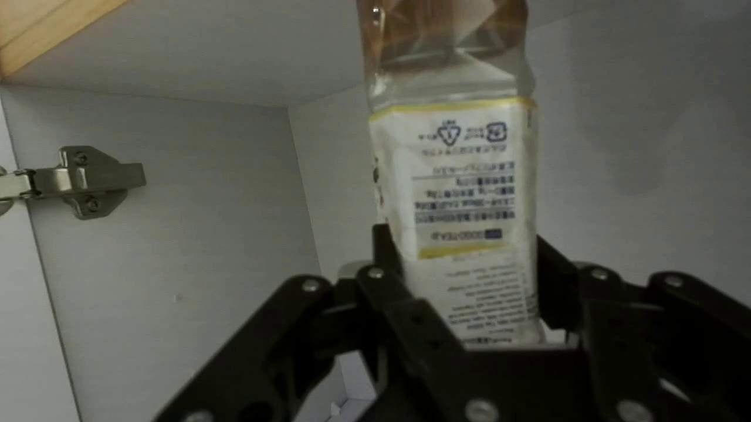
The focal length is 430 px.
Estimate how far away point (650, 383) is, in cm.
7.5
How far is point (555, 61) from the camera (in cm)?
36.3
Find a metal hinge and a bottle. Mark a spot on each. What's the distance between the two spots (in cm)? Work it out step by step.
Metal hinge: pixel (100, 179), depth ≈ 28.5 cm
Bottle: pixel (457, 175), depth ≈ 13.4 cm
Gap in the image plane ≈ 20.9 cm
Depth gap = 28.5 - 13.4 = 15.1 cm
Total distance = sqrt(gap in the image plane^2 + depth gap^2) = sqrt(20.9^2 + 15.1^2) = 25.8 cm
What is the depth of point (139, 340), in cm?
30.9
